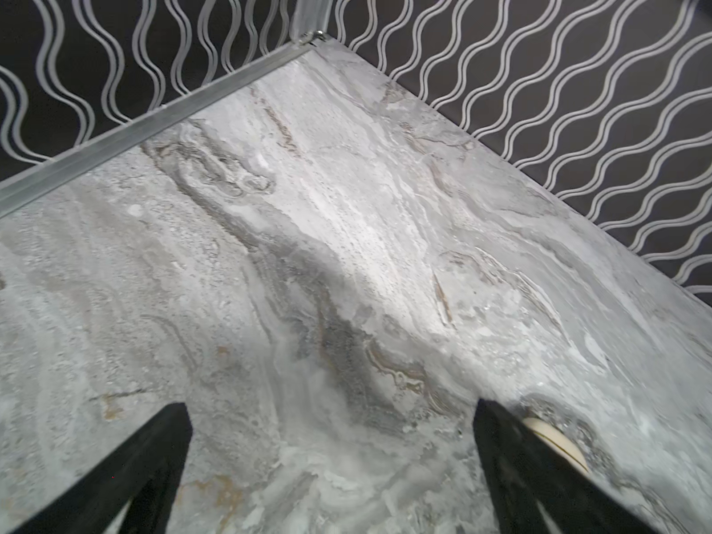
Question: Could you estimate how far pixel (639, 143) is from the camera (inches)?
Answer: approx. 16.9 in

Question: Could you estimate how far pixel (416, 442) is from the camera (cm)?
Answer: approx. 21.9 cm

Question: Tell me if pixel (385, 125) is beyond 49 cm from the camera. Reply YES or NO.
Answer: NO

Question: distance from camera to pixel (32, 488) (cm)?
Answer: approx. 13.5 cm

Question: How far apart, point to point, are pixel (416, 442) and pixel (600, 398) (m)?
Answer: approx. 0.210 m

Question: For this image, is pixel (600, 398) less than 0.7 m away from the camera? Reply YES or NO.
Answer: YES

